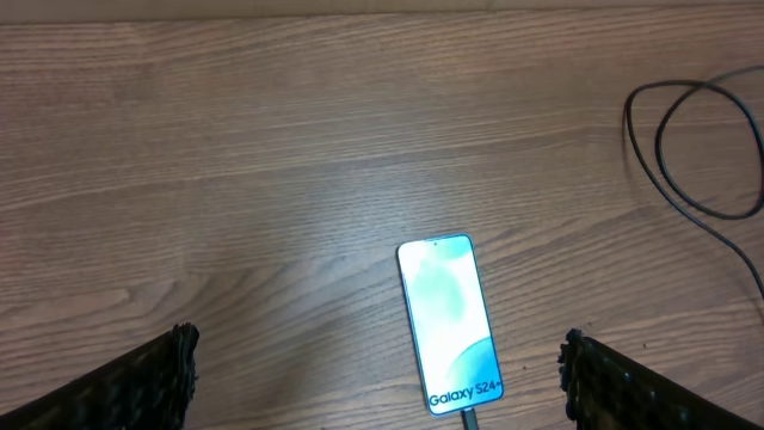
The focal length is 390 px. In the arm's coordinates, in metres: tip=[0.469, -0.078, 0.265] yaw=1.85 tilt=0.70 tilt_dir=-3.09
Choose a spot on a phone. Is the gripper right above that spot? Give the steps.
Phone: pixel (462, 384)
Spot straight below the gripper: (324, 315)
Gap right in the picture ~ 0.127 m
Gap up in the picture ~ -0.060 m
Picture right, in the arm's axes = (cos(yaw), sin(yaw)) = (cos(1.85), sin(1.85)) = (-0.276, 0.961)
Picture up, in the arm's axes = (-sin(yaw), cos(yaw)) = (-0.961, -0.276)
Move = gap right * picture right + gap up * picture up = 0.127 * (-0.276, 0.961) + (-0.060) * (-0.961, -0.276) = (0.023, 0.139) m
Target = tip + move = (0.469, -0.078) + (0.023, 0.139) = (0.492, 0.061) m
Length of the move = sqrt(0.023**2 + 0.139**2) = 0.141 m
Lined up (within 0.02 m)? 0.141 >= 0.02, so no
